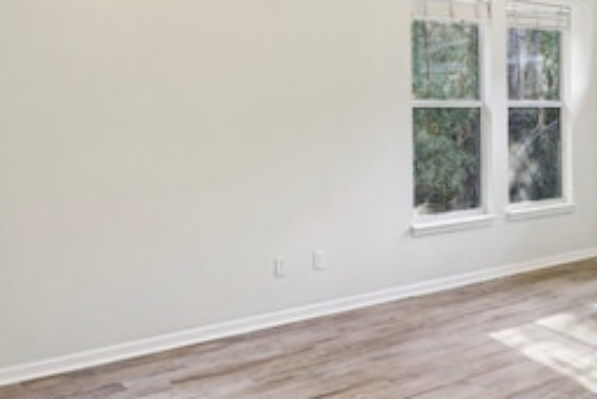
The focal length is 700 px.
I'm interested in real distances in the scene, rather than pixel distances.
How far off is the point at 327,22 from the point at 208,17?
857mm

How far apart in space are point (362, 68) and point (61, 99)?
6.47 ft

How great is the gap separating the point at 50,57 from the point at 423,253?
9.42ft

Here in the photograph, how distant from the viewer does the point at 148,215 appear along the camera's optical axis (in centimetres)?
387

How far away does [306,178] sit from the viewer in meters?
4.41

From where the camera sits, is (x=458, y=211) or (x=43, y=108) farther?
(x=458, y=211)

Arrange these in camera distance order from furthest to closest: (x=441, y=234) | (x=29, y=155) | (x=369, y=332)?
(x=441, y=234) > (x=369, y=332) > (x=29, y=155)

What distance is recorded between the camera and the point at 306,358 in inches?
151

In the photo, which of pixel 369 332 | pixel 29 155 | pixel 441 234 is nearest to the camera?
pixel 29 155

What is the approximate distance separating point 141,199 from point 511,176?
3108 millimetres

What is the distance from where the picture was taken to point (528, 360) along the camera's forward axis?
3716 millimetres

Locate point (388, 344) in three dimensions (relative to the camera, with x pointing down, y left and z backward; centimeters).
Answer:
(78, -51, -403)

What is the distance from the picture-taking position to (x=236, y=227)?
4178 millimetres

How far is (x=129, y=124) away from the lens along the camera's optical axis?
3.76m

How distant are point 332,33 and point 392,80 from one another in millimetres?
599

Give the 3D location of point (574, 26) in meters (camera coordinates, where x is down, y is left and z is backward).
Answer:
(-1.51, -2.42, -5.80)

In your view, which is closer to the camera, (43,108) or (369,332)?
(43,108)

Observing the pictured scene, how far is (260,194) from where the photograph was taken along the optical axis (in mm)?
4238

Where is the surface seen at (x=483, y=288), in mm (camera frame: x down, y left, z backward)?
(623, -1369, -5174)

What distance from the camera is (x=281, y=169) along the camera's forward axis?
4.30 m

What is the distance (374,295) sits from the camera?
15.8 ft

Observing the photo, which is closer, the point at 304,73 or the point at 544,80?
the point at 304,73

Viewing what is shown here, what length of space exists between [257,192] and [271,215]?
7.0 inches
